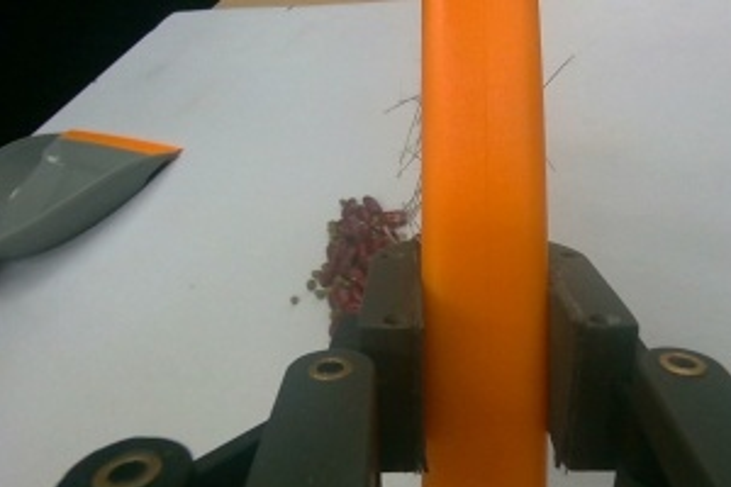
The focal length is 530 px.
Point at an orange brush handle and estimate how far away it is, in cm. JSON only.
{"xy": [483, 200], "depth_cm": 8.5}
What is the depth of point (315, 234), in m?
0.29
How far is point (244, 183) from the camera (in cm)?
34.4
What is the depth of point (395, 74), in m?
0.36
